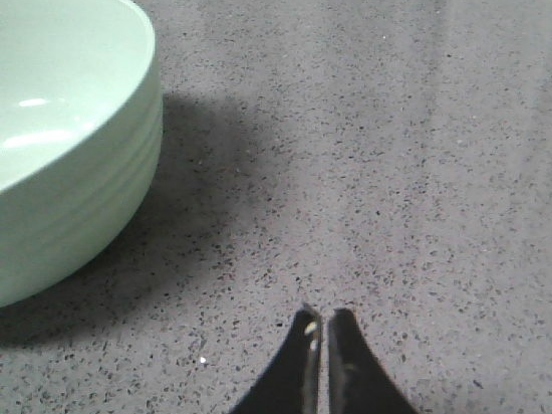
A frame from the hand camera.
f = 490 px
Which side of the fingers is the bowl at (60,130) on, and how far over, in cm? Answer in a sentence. The arm's lateral step to align the jaws with the bowl at (60,130) is 16 centimeters left.
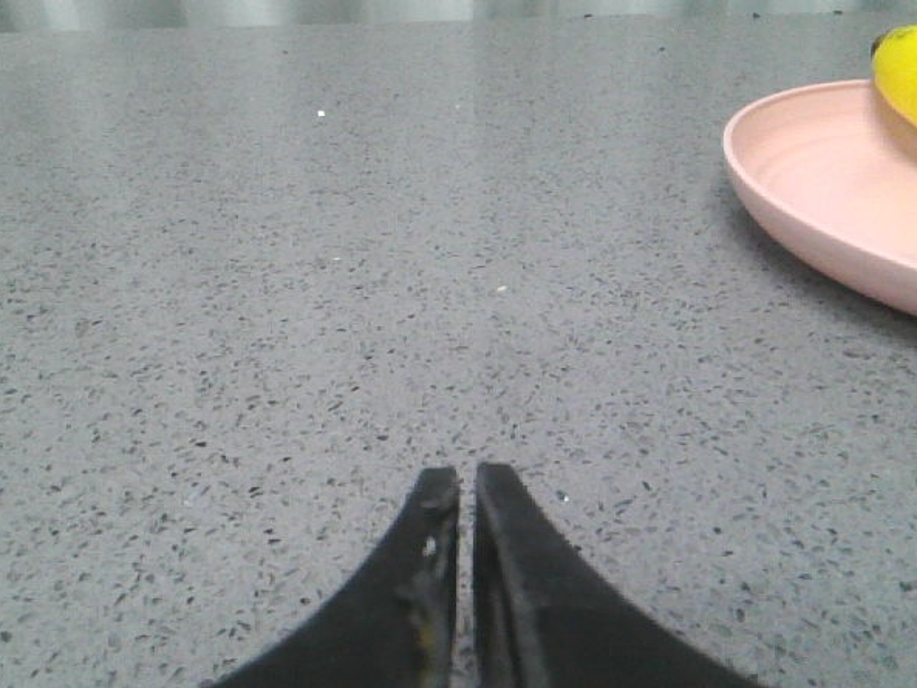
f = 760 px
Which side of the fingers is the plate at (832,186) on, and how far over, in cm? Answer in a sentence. The arm's lateral step to align the jaws with the plate at (832,186) is 16 centimeters right.
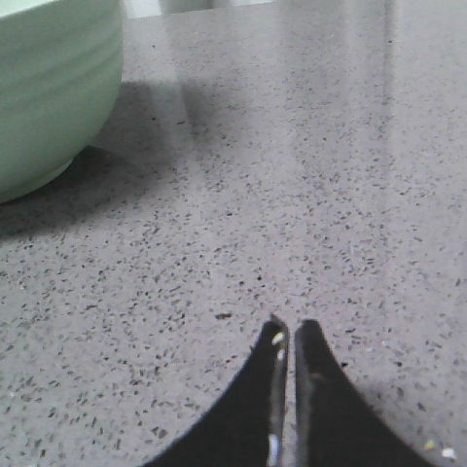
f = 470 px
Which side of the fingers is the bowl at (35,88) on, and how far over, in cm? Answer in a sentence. The arm's lateral step to align the jaws with the bowl at (35,88) is 11 centimeters left.
